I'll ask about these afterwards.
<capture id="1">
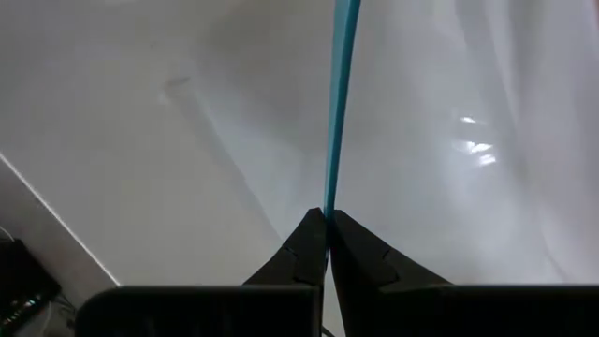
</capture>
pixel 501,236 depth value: 14.1 cm
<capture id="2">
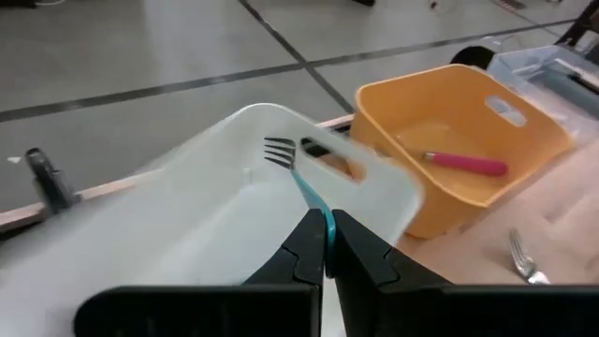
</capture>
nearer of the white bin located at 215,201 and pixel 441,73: the white bin located at 215,201
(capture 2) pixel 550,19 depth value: 364.9 cm
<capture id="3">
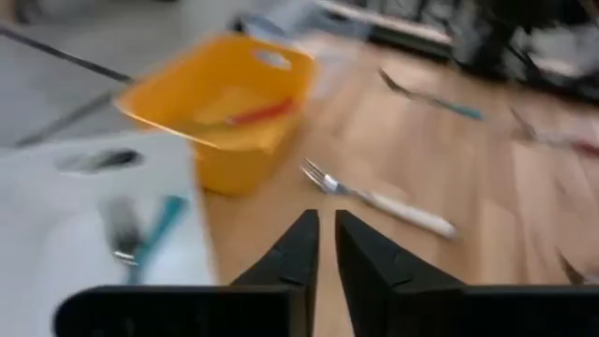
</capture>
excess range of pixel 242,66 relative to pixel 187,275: 17.7 cm
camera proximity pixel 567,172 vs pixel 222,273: pixel 222,273
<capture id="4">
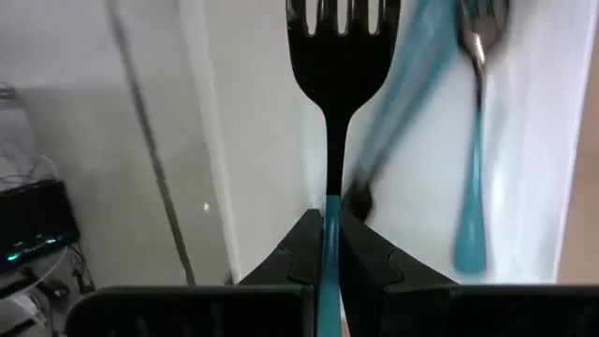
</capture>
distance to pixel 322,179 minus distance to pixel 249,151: 3.6 cm
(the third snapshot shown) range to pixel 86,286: 23.0 cm
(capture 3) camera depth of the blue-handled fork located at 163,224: 24.3 cm
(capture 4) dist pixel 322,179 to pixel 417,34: 10.6 cm
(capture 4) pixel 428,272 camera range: 6.2 cm
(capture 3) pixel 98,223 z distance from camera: 26.2 cm
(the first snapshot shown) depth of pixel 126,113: 16.4 cm
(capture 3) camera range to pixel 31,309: 21.5 cm
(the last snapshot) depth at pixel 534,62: 14.7 cm
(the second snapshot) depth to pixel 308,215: 9.9 cm
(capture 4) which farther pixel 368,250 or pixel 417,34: pixel 417,34
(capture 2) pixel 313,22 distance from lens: 262.6 cm
